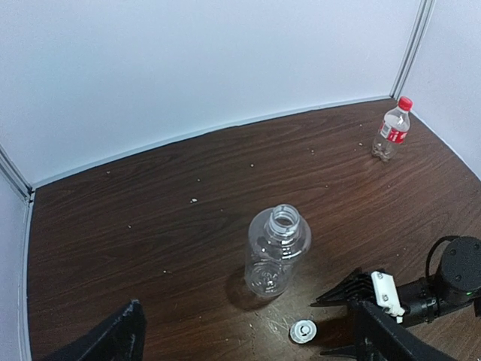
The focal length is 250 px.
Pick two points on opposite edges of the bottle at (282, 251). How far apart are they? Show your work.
Actual size ≈ 5.9 cm
Edges: (247, 247), (304, 254)
Apparent size = sqrt((304 - 247)^2 + (254 - 247)^2) = 57 px
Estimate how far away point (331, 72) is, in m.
0.617
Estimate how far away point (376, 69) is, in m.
0.668
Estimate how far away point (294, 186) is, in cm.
47.9
